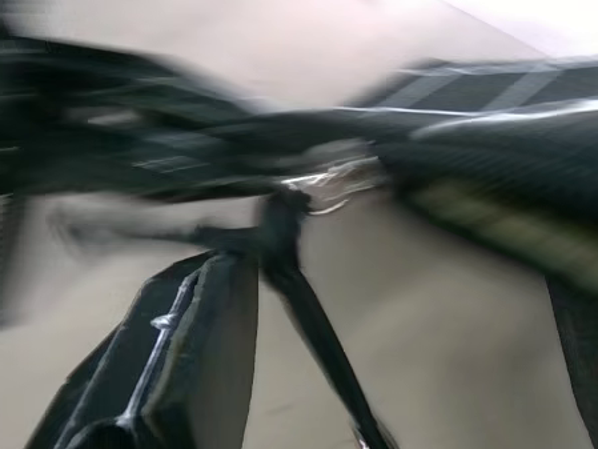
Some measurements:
The spot at pixel <145, 319> lies at roughly 6.9 cm from the camera.
Seen from the camera, the spot at pixel <596, 379> lies at a depth of 7.4 cm.
The real-world distance between the spot at pixel <490, 15> and the spot at pixel <223, 279> is approximately 18.4 cm.
In camera coordinates, the spot at pixel <501, 19> has a depth of 20.4 cm.
Measured from the camera, the closer of the spot at pixel <217, 279> and the spot at pixel <490, 15> is the spot at pixel <217, 279>.
distance from the spot at pixel <217, 279> to the spot at pixel <501, 19> is roughly 18.3 cm
Taking depth into account, the spot at pixel <584, 375> and the spot at pixel <145, 319> are 6.4 cm apart.
The z-distance from the camera to the spot at pixel <223, 279> is 7.7 cm.
